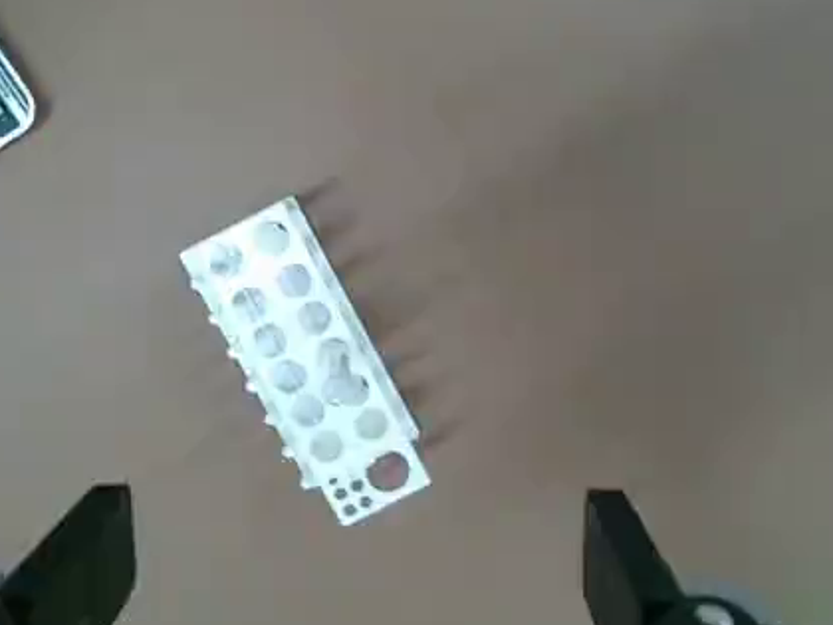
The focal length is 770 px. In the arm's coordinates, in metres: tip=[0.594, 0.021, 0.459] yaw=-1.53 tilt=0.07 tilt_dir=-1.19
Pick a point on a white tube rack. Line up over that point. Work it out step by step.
White tube rack: pixel (304, 362)
Where the gripper would land: (363, 255)
Error right in the picture: about -0.040 m
Error up in the picture: about -0.060 m
Picture right, in the arm's axes = (cos(yaw), sin(yaw)) = (cos(-1.53), sin(-1.53)) = (0.041, -0.999)
Picture up, in the arm's axes = (-sin(yaw), cos(yaw)) = (0.999, 0.041)
Move = error right * picture right + error up * picture up = -0.040 * (0.041, -0.999) + (-0.060) * (0.999, 0.041) = (-0.062, 0.038) m
New position = tip + move = (0.594, 0.021) + (-0.062, 0.038) = (0.532, 0.059) m
Length of the move = sqrt((-0.062)^2 + 0.038^2) = 0.073 m
Lined up before moving (within 0.02 m)? 0.073 >= 0.02, so no
